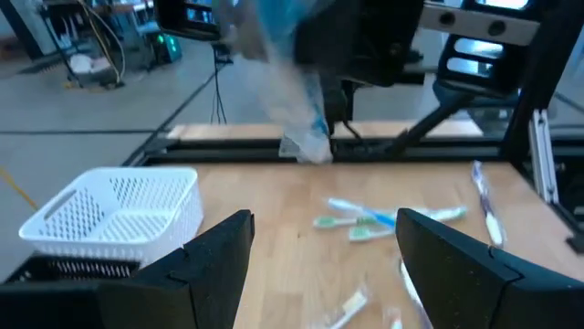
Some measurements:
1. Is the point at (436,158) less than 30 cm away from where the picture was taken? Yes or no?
No
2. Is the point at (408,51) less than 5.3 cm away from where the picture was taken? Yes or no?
No
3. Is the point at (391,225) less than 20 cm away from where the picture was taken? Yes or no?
No
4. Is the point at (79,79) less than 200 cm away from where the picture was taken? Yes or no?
No
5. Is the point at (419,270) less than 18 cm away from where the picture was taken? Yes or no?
Yes
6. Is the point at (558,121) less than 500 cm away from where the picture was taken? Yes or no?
Yes
